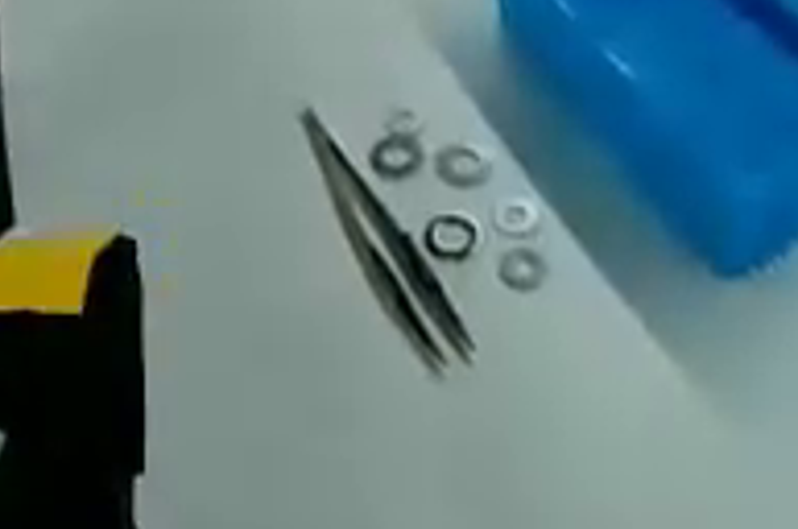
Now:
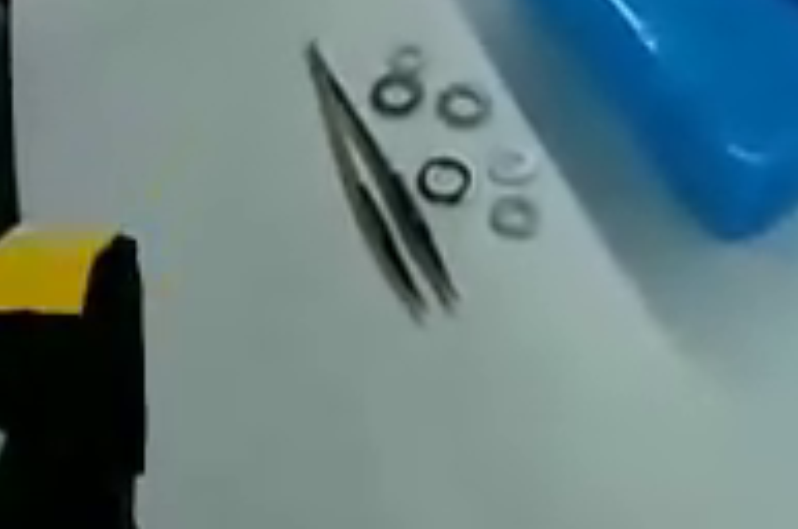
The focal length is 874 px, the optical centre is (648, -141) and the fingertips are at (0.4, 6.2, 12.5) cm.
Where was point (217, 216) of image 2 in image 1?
[225, 280]
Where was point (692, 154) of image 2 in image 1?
[689, 197]
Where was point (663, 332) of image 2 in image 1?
[668, 369]
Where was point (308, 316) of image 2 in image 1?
[317, 364]
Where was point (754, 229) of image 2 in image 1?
[752, 265]
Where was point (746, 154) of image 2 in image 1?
[740, 194]
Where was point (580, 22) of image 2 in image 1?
[572, 76]
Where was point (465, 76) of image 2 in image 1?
[462, 136]
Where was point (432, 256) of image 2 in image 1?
[445, 310]
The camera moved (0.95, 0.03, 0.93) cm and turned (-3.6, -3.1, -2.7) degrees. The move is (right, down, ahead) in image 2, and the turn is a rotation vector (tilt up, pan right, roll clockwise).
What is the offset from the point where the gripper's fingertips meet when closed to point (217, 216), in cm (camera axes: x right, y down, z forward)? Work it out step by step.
Same point in image 1: (225, 280)
Lens distortion: too large to triangulate
Depth by eye ≈ 23.7 cm
Right of the camera ≈ -13.7 cm
Down from the camera ≈ 11.4 cm
Offset = (right, down, depth) − fingertips = (-13.7, 11.4, 23.7) − (0.4, 6.2, 12.5) = (-14.1, 5.2, 11.2) cm
Is that point where the fingertips would close? no
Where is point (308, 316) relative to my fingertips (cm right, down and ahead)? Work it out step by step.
Same point in image 1: (317, 364)
Lens distortion: too large to triangulate
Depth by eye ≈ 21.5 cm
Right of the camera ≈ -9.9 cm
Down from the camera ≈ 13.3 cm
Offset = (right, down, depth) − fingertips = (-9.9, 13.3, 21.5) − (0.4, 6.2, 12.5) = (-10.3, 7.1, 9.0) cm
Is that point where the fingertips would close? no
